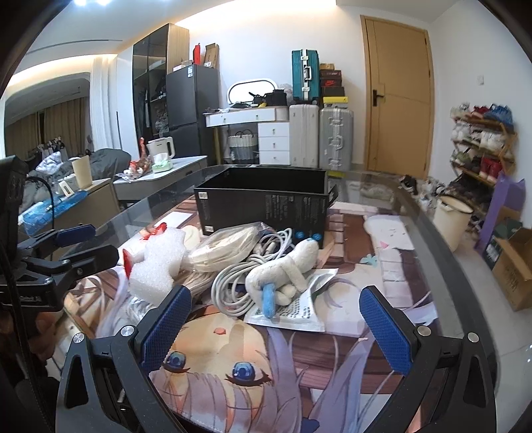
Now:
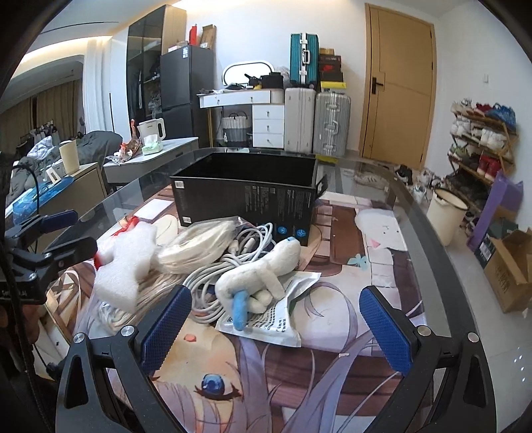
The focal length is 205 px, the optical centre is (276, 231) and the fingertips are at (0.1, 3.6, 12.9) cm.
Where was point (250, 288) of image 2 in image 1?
[277, 282]
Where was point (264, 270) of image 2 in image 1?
[288, 265]
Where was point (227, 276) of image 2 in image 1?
[256, 270]
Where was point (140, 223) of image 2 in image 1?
[169, 228]
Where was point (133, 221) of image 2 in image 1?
[162, 227]
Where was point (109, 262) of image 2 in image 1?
[142, 261]
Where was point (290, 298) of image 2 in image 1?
[312, 290]
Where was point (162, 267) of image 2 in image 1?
[192, 266]
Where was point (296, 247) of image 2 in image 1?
[314, 246]
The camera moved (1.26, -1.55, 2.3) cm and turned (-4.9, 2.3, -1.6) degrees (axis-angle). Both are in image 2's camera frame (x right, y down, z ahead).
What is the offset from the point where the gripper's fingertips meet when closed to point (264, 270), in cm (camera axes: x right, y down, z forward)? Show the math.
In image 1: (288, 265)
Lens distortion: small
Corrected for the turn = (288, 265) rotated by (4.9, -2.3, 1.6) degrees = (279, 247)
Parallax in y = 247 - 270 = -23 px
Pixels from centre = 247 - 231 = 16 px
Depth = (focal length · move down - pixels from centre · move ahead) / parallax = (205 · (-1.55) - 16 · 2.3) / (-23) = (-317.75 - 36.8) / (-23) = -354.55 / (-23) = 15.4 cm
Right of the camera = (x - centre x) · depth / focal length = (264 - 276) · 15.4 / 205 = -0.9 cm
Down from the camera = (y - centre y) · depth / focal length = (270 - 231) · 15.4 / 205 = 2.9 cm
From the fingertips = (right, down, depth) - fingertips = (-0.9, 2.9, 15.4) - (0.1, 3.6, 12.9) = (-1.0, -0.7, 2.5) cm
Is that point where the fingertips would close? no
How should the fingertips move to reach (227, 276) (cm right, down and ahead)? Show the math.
In image 1: (256, 270)
Lens distortion: small
Corrected for the turn = (256, 270) rotated by (4.9, -2.3, 1.6) degrees = (247, 252)
Parallax in y = 252 - 276 = -24 px
Pixels from centre = 252 - 231 = 21 px
Depth = (focal length · move down - pixels from centre · move ahead) / parallax = (205 · (-1.55) - 21 · 2.3) / (-24) = (-317.75 - 48.3) / (-24) = -366.05 / (-24) = 15.3 cm
Right of the camera ≈ -3.7 cm
Down from the camera ≈ 3.5 cm
From the fingertips = (right, down, depth) - fingertips = (-3.7, 3.5, 15.3) - (0.1, 3.6, 12.9) = (-3.8, -0.1, 2.4) cm
Is that point where the fingertips would close? no
